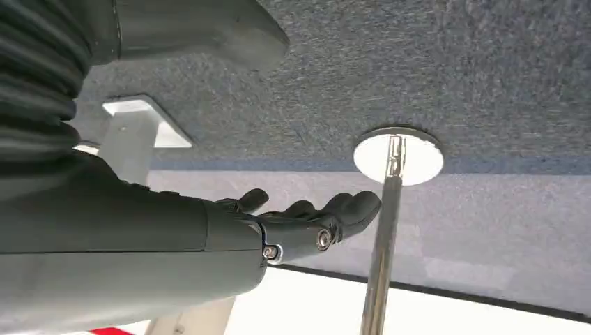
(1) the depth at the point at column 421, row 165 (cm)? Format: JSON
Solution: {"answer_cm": 103.2}
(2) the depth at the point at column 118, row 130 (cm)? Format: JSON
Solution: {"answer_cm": 115.5}
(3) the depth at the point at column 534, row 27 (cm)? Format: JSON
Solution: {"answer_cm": 62.6}
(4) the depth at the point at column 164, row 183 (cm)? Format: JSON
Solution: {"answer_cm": 176.9}
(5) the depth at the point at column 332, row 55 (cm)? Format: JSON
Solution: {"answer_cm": 79.2}
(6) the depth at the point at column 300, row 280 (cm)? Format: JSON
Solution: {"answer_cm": 257.1}
